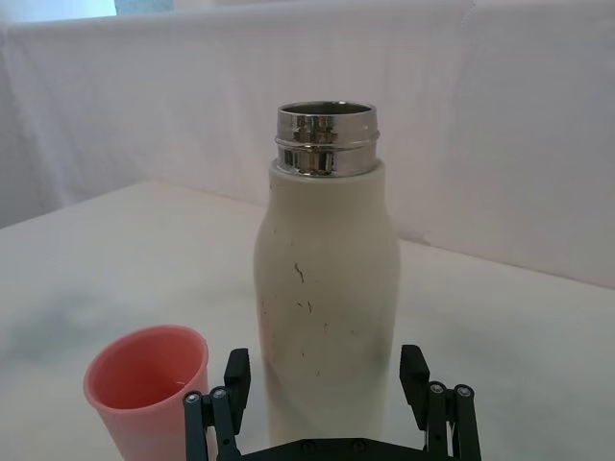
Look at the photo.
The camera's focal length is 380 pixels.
- Give me the depth of point (x=125, y=184). Reply in plain English.
- Estimated at 830 millimetres.
- Report the depth value at point (x=333, y=358). Reply in plain English.
- The camera is 160 millimetres from point (x=333, y=358).
- From this vantage point, how far off is point (x=372, y=342)? Reply in plain English.
- Approximately 163 millimetres.
- Which one is farther, camera-wise: point (x=431, y=48) or point (x=442, y=399)? Reply in plain English.
- It would be point (x=431, y=48).
- For this image, determine the depth of point (x=361, y=304). Reply in plain English.
- Around 151 millimetres.
- what is distance between point (x=361, y=304) and point (x=125, y=184)
Reply in plain English.
- Around 814 millimetres.
- I'd like the distance from the camera to point (x=303, y=238). Reply in plain English.
- Approximately 144 millimetres.
